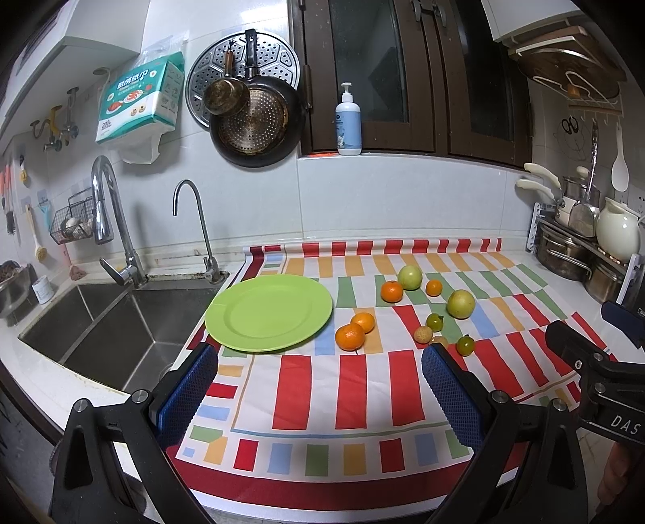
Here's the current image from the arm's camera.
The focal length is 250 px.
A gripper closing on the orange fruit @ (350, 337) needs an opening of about 4 cm.
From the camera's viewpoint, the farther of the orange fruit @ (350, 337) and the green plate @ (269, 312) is the green plate.
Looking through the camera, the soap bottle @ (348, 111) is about 48 cm away.
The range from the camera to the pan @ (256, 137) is 47 cm.
